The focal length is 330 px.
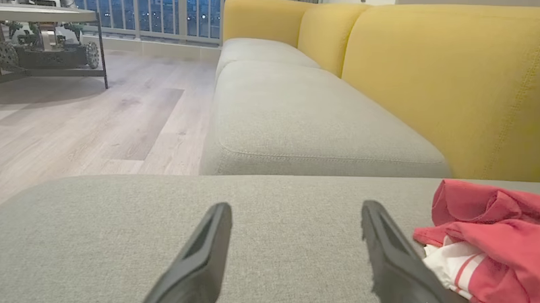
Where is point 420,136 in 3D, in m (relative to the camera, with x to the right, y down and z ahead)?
(0.382, -0.039, 0.818)

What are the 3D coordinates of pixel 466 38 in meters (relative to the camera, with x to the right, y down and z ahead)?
(0.456, -0.264, 0.739)

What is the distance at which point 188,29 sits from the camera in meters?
3.287

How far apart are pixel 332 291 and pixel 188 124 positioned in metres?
1.437

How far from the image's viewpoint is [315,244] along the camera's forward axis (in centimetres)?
33.3

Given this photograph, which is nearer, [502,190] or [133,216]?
[502,190]

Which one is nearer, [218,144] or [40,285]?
[40,285]

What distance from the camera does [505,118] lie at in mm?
625

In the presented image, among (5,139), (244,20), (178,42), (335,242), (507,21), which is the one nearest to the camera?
(335,242)

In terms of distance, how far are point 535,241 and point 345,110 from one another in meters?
0.723

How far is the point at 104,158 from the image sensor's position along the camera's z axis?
1.250 metres

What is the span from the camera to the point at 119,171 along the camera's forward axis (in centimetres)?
117.4

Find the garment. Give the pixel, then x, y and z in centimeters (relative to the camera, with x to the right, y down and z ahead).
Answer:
(536,277), at (17.4, 8.3, 19.8)

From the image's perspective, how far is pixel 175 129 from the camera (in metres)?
1.560

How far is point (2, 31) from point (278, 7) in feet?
5.867

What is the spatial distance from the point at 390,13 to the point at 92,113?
141.2cm

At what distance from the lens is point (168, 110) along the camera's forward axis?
1797 mm

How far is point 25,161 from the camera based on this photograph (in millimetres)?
1187
